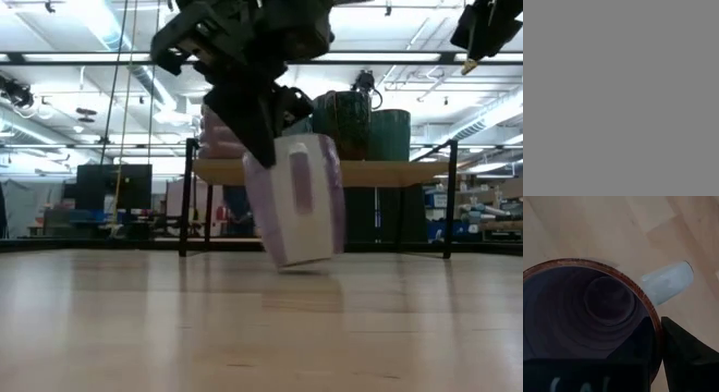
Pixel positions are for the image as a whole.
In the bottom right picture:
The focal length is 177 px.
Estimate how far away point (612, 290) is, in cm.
16.9
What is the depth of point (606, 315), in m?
0.17
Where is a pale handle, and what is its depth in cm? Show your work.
Position in the image: (666, 283)
Edge pixels: (662, 268), (674, 295)
Span in pixels = sqrt((674 - 662)^2 + (295 - 268)^2) = 30 px
Physical span: about 3.4 cm
Depth = focal length * physical span / span in pixels = 177 * 3.4 / 30 = 20.1 cm
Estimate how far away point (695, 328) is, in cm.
20.0
